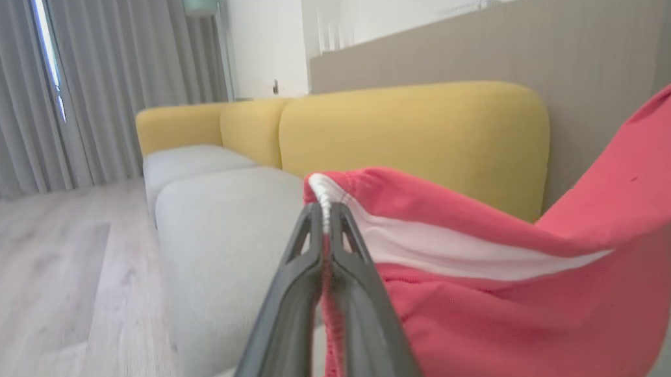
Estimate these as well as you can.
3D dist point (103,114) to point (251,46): 1579 mm.
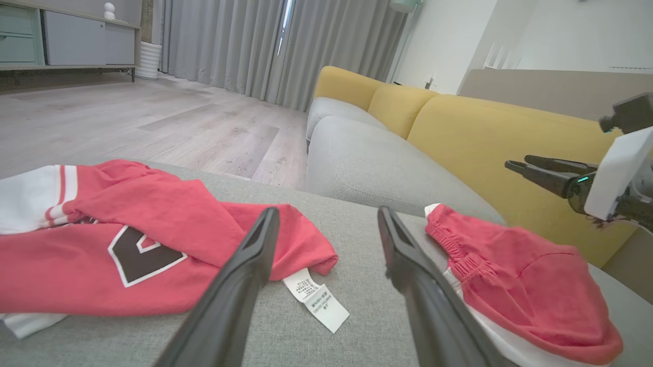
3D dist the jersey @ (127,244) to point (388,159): 758 mm.
